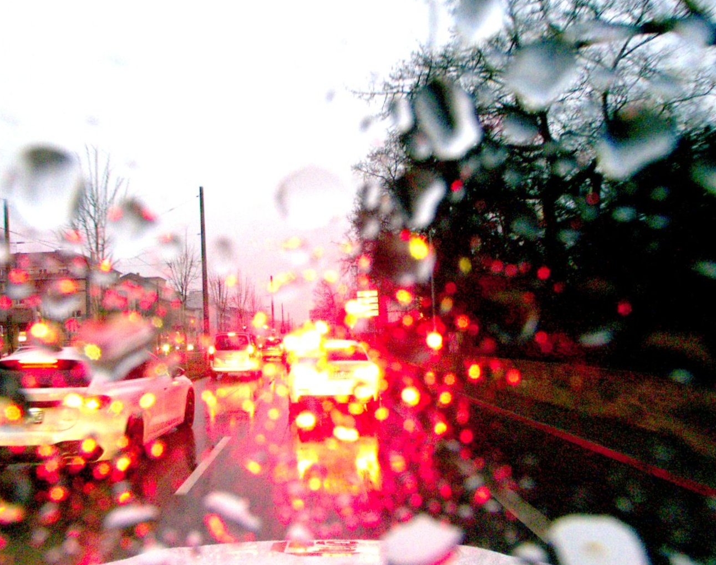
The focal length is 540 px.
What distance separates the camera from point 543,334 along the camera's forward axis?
44.0ft

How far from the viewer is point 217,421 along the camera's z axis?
19421 mm

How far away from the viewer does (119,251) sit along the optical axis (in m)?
14.9

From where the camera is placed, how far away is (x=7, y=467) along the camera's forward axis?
15.4ft

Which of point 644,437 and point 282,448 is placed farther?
point 282,448

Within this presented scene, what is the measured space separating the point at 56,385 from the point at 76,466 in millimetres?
815

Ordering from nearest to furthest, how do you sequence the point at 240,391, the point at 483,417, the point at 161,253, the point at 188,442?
1. the point at 188,442
2. the point at 483,417
3. the point at 240,391
4. the point at 161,253

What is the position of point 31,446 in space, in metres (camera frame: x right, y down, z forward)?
(-3.15, 1.54, 4.77)

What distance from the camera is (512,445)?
7.44 meters

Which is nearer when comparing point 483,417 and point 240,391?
point 483,417

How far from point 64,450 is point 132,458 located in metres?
0.67

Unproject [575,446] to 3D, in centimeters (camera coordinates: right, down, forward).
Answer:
(292, 222, 747)

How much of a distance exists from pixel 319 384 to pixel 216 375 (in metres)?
11.0

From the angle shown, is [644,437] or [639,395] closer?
[644,437]

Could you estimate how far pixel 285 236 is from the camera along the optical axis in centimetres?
4659

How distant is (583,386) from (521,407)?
4.38ft

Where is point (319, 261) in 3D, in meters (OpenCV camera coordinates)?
(-3.59, -1.75, 47.00)

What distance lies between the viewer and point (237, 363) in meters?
19.9

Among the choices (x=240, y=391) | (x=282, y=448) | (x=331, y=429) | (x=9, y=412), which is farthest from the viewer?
(x=240, y=391)

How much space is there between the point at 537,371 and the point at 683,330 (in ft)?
8.74

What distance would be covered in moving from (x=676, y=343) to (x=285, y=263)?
129 feet

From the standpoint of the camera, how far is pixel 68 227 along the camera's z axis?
14704 millimetres

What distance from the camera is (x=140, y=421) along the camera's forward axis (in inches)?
243
